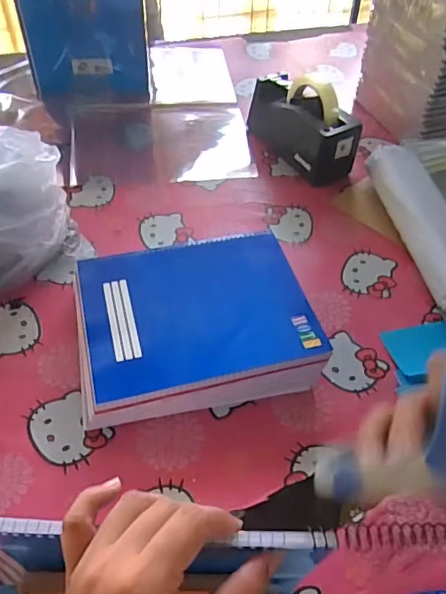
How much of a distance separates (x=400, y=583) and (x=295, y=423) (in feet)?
0.564

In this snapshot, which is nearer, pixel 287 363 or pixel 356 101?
pixel 287 363

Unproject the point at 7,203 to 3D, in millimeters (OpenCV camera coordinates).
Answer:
(-245, -106, 581)

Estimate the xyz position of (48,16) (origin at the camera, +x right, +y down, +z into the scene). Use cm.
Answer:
(-29.4, -47.3, 87.0)

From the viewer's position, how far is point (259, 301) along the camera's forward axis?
0.585 meters

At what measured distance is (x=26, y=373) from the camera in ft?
1.871

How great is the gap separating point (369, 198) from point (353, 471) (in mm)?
623

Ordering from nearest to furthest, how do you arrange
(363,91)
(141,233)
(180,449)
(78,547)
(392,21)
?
1. (78,547)
2. (180,449)
3. (141,233)
4. (392,21)
5. (363,91)

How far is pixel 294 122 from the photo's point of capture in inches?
31.86

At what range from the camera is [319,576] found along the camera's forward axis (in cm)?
44.1

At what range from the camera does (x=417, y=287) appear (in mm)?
674

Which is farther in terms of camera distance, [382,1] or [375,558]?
[382,1]

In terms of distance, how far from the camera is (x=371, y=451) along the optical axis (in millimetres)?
274

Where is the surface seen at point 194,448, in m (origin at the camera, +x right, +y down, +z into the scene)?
(-0.029, 0.156, 0.519)

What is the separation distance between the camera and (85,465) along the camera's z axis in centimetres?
50.2

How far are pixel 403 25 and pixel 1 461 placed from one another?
857mm

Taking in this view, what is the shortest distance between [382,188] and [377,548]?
0.505m

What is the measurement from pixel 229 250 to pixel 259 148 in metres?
0.322

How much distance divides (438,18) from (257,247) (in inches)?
18.04

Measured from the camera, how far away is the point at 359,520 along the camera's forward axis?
0.478 m

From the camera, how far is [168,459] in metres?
0.511

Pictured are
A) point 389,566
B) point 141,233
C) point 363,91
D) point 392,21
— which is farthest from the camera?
point 363,91
